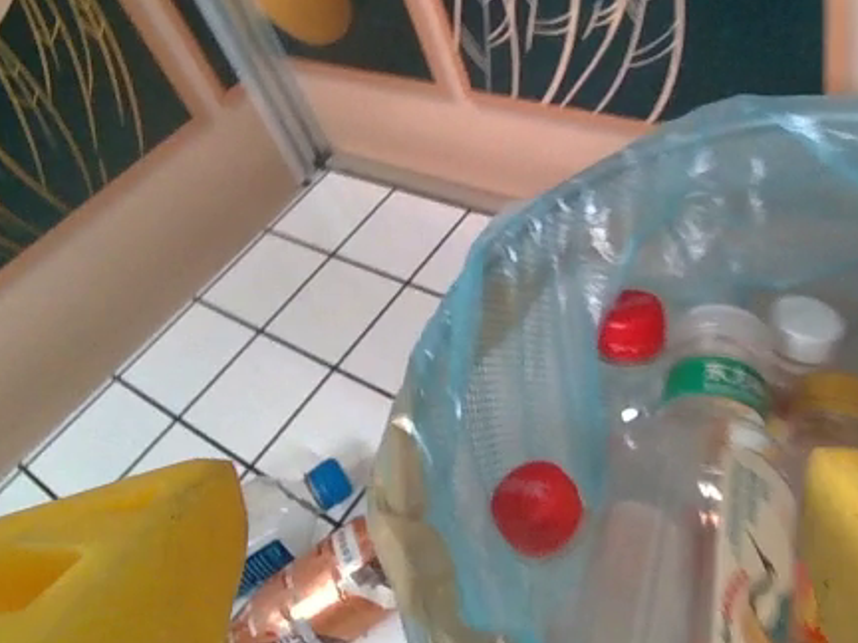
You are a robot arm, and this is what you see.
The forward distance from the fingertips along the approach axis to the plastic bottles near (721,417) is 146 mm.
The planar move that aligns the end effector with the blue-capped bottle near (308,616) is 115 mm to the left and 342 mm down.
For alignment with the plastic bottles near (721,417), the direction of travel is right.
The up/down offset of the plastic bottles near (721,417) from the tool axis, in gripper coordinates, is 117 mm down.
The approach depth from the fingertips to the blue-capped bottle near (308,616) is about 230 mm.
